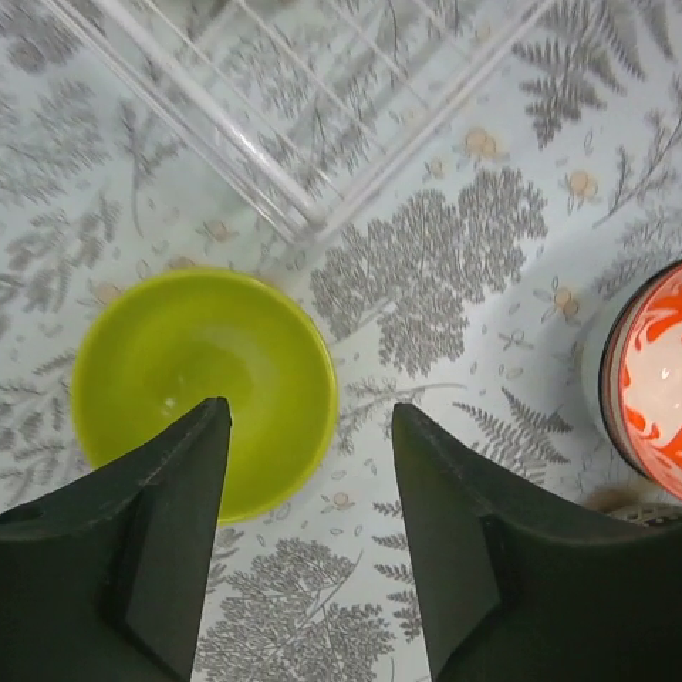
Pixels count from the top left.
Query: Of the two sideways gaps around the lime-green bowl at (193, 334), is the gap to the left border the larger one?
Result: no
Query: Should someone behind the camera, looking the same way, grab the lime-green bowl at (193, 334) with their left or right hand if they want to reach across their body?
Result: right
